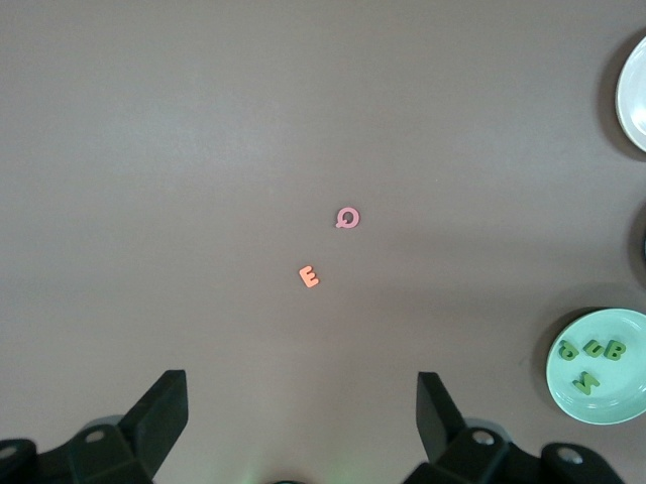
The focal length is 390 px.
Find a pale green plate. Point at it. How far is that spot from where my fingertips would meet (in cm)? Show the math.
Where the fingertips would meet: at (301, 394), depth ≈ 16.4 cm
Pale green plate: at (613, 402), depth ≈ 64.3 cm
Forward = object depth - fingertip depth = 64.3 - 16.4 = 47.9 cm
Right of the fingertips ≈ 48.6 cm
Down from the fingertips ≈ 19.7 cm
Straight-line distance = sqrt(forward^2 + right^2 + down^2) = sqrt(47.9^2 + 48.6^2 + 19.7^2) = 71.0 cm
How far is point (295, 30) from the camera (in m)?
0.568
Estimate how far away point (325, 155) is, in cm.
59.7
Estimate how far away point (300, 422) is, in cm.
67.1
